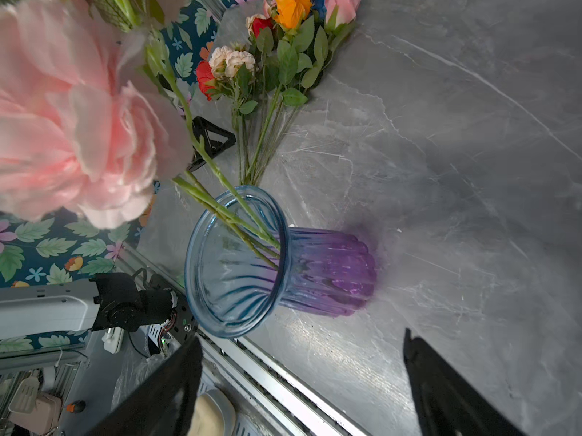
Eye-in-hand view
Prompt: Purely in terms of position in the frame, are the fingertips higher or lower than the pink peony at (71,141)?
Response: lower

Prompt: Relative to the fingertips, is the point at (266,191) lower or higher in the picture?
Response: higher

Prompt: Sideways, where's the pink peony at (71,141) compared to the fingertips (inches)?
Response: left by 3 in

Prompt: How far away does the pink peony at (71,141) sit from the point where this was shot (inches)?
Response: approx. 3 in

